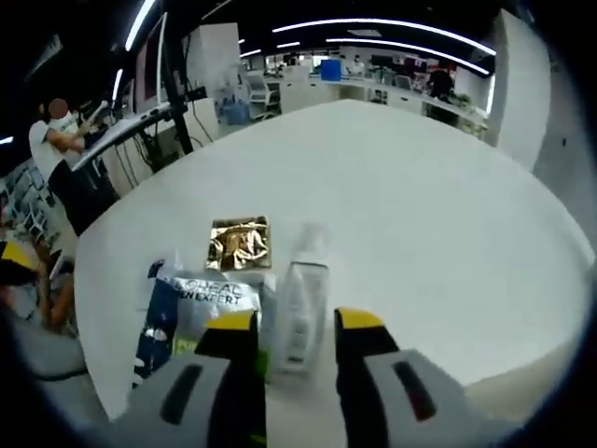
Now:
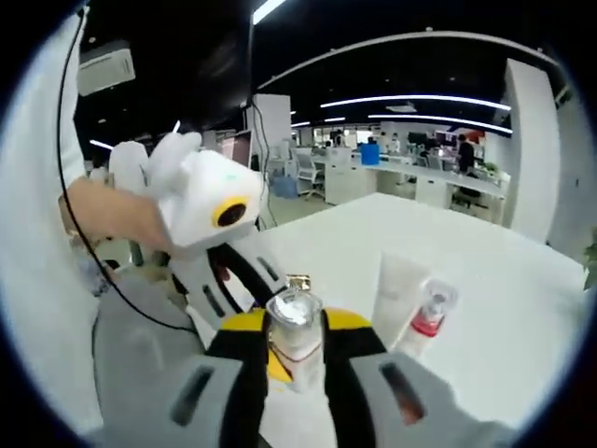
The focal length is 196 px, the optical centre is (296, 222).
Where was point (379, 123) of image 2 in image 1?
[338, 48]
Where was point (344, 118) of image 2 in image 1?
[299, 42]
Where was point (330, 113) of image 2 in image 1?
[283, 39]
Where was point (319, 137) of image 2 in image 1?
[272, 64]
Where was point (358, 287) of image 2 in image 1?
[384, 233]
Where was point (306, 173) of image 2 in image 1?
[259, 95]
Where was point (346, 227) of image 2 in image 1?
[320, 128]
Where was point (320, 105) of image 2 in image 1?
[272, 30]
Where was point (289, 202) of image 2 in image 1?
[242, 129]
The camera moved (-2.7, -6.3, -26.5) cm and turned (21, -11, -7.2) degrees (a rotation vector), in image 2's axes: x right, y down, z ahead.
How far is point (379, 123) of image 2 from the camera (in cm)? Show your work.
In image 1: (338, 48)
Lens distortion: too large to triangulate
Depth ≈ 514.3 cm
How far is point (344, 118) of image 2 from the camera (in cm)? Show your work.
In image 1: (299, 42)
Lens distortion: too large to triangulate
Depth ≈ 512.3 cm
